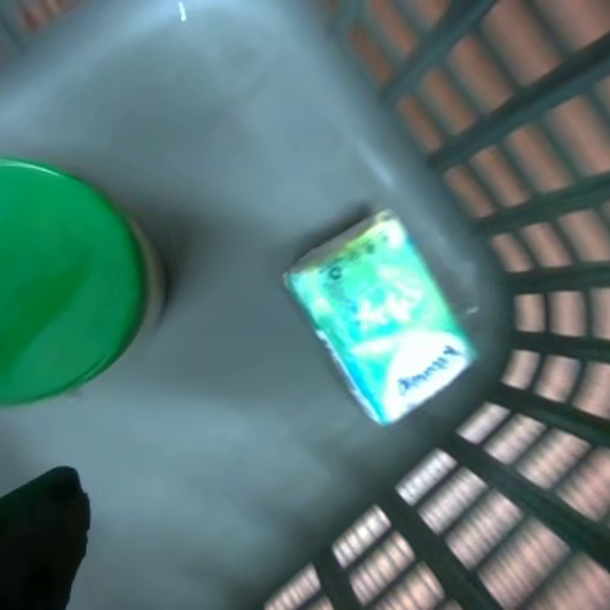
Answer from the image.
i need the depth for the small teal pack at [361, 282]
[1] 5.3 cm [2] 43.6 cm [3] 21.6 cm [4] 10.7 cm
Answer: 3
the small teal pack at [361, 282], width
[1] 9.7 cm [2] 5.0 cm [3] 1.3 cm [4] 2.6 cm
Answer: 2
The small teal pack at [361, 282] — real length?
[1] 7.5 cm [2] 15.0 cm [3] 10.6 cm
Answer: 1
